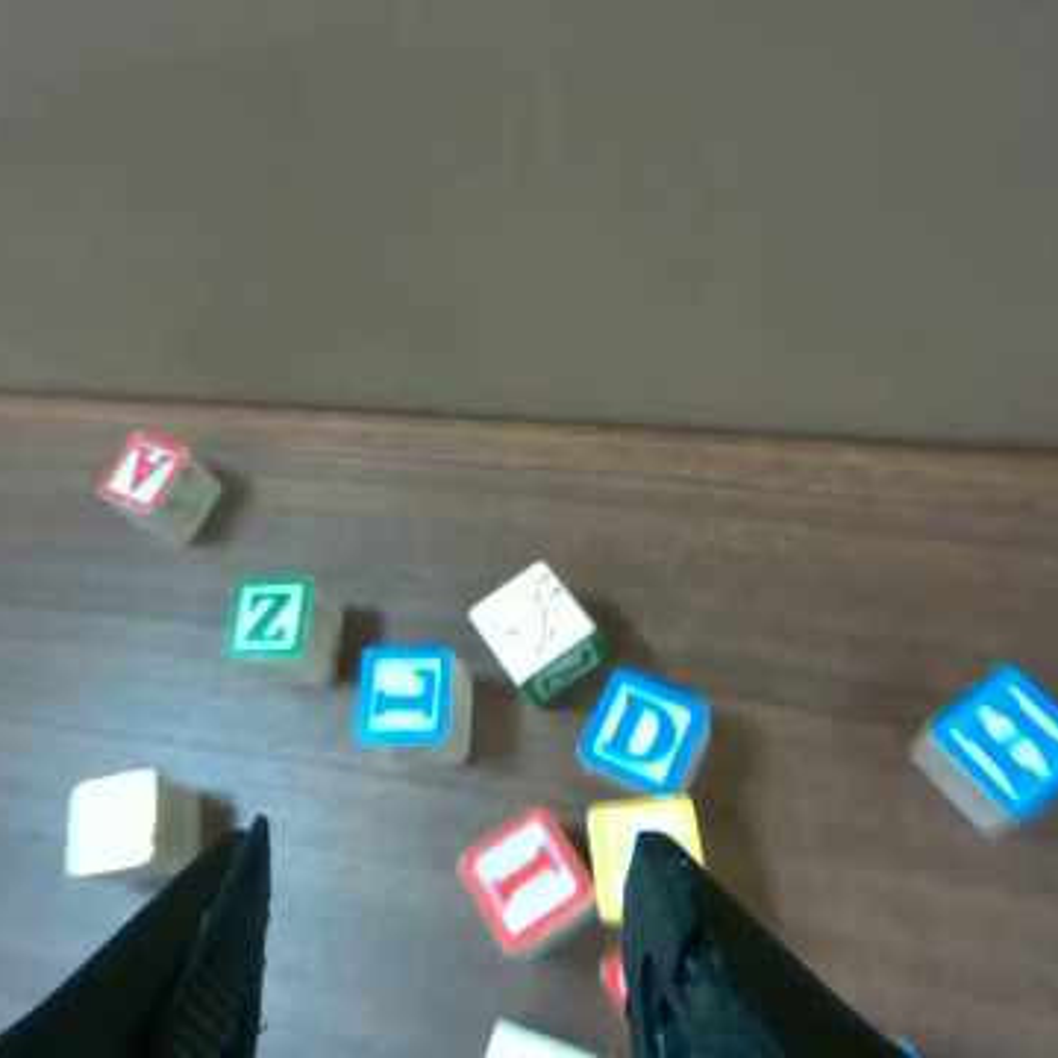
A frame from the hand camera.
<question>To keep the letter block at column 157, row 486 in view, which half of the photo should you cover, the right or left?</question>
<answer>Right</answer>
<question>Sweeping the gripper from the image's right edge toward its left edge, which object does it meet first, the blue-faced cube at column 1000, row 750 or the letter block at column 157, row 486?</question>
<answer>The blue-faced cube</answer>
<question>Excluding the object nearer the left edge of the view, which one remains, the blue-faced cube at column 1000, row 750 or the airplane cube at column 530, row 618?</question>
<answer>The blue-faced cube</answer>
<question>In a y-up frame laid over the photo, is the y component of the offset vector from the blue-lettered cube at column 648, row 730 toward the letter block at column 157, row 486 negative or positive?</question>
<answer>Positive</answer>
